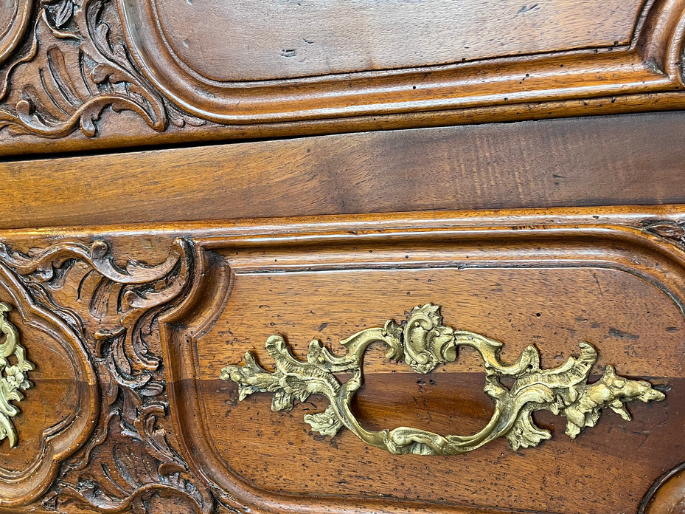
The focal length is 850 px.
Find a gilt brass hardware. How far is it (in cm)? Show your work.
Position in the image: (425, 357)
Edges: (224, 372), (661, 397)
Size in the image = √((661 − 224)² + (397 − 372)²) = 438 px
Real size ≈ 21.6 cm
Distance = focal length × real size ÷ size in the image = 850 × 21.6 ÷ 438 = 41.9 cm
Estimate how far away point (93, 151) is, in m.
0.45
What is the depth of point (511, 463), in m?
0.43
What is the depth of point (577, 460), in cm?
42.1
